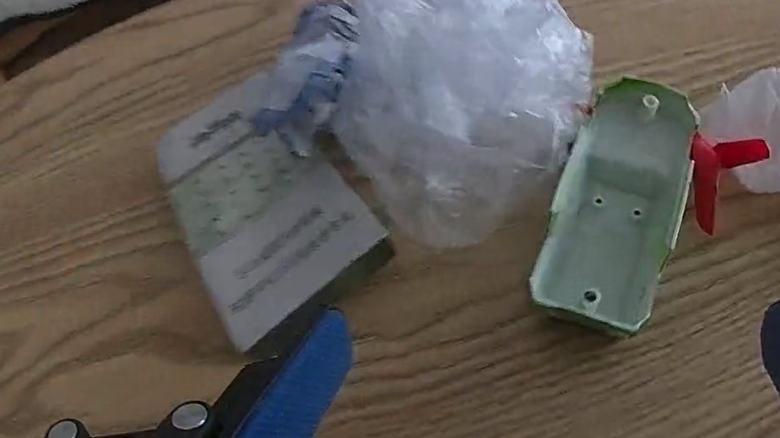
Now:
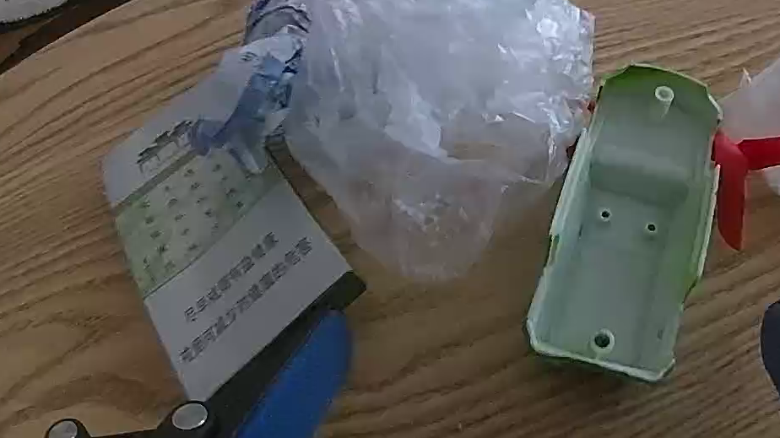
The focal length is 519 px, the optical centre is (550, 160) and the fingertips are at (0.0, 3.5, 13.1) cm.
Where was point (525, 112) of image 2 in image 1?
[535, 111]
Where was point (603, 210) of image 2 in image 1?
[597, 198]
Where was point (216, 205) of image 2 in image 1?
[268, 182]
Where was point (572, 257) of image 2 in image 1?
[570, 232]
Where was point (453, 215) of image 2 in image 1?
[472, 193]
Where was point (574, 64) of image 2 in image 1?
[575, 74]
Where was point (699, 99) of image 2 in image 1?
[681, 107]
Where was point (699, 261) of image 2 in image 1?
[673, 237]
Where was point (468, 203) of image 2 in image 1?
[485, 184]
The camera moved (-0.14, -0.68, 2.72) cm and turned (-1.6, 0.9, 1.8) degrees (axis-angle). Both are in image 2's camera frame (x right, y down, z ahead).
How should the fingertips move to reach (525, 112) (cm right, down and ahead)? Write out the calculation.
Match in image 1: (535, 111)
Lens distortion: too large to triangulate
Depth ~ 11.1 cm
Right of the camera = (x - centre x) * depth / focal length = (525 - 550) * 11.1 / 519 = -0.5 cm
Down from the camera = (y - centre y) * depth / focal length = (112 - 160) * 11.1 / 519 = -1.0 cm
Offset = (right, down, depth) - fingertips = (-0.5, -1.0, 11.1) - (0.0, 3.5, 13.1) = (-0.5, -4.5, -2.0) cm
If I closed now, would that point be between the fingertips? no
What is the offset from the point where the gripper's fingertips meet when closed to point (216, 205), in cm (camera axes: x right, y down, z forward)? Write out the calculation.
Match in image 1: (268, 182)
Lens distortion: too large to triangulate
Depth ~ 12.1 cm
Right of the camera ~ -9.2 cm
Down from the camera ~ 1.2 cm
Offset = (right, down, depth) - fingertips = (-9.2, 1.2, 12.1) - (0.0, 3.5, 13.1) = (-9.2, -2.3, -1.0) cm
If I closed now, would that point be between the fingertips? no
